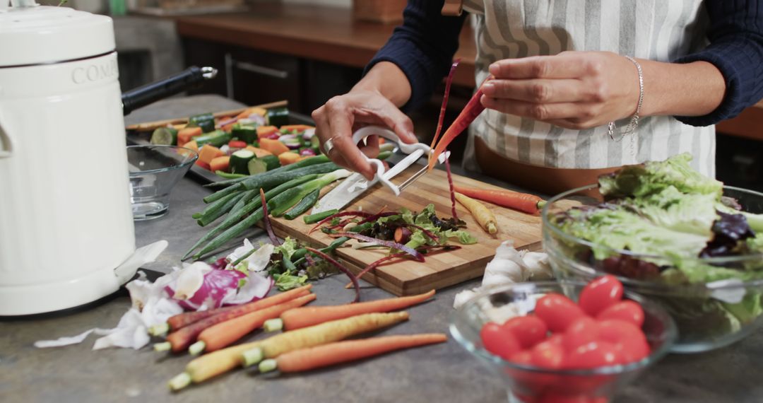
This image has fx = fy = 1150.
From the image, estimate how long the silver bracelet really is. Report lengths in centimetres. 7.0 cm
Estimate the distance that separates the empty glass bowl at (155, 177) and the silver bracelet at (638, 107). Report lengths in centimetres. 44.4 cm
